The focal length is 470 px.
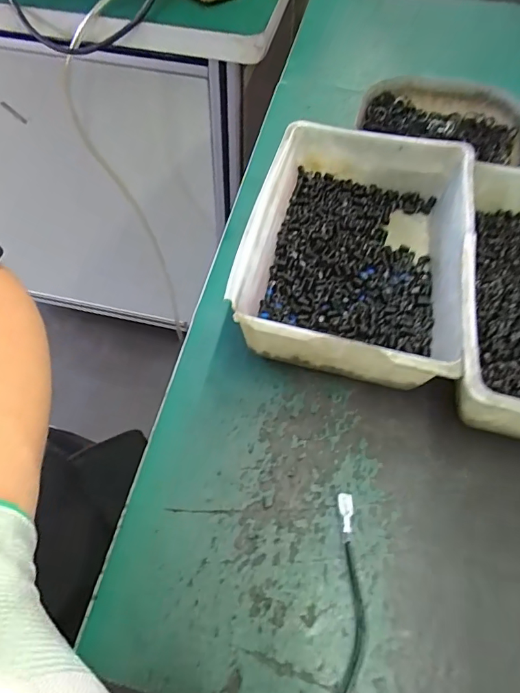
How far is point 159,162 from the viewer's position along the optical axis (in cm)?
70.4

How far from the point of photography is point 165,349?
1.22 metres

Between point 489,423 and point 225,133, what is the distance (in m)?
0.54

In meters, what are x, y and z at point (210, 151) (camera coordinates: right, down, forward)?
(-0.072, -0.282, 0.671)

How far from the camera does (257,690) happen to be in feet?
0.69

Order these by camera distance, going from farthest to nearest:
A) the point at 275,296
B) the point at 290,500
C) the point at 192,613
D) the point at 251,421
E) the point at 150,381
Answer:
1. the point at 150,381
2. the point at 275,296
3. the point at 251,421
4. the point at 290,500
5. the point at 192,613

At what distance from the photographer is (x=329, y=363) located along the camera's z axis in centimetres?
28.1

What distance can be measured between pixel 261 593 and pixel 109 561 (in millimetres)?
80

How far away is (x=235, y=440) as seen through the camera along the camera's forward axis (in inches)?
10.86

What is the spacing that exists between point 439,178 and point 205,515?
297 millimetres

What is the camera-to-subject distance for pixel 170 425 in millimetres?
283

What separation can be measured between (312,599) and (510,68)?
0.75 m

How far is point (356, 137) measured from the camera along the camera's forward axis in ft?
1.15

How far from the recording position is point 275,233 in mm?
333

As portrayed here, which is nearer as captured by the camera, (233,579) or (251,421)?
(233,579)

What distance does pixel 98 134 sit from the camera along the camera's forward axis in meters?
0.68

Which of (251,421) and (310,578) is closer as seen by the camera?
(310,578)

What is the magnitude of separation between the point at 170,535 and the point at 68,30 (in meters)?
0.58

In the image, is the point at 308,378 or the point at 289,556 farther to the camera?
the point at 308,378

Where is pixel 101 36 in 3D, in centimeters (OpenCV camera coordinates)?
(-18.8, -36.7, 55.0)

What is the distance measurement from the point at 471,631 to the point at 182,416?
7.36 inches

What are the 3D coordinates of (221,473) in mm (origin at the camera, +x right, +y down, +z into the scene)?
(-22, 73, 265)

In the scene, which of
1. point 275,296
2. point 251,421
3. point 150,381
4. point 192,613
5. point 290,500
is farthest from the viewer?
point 150,381
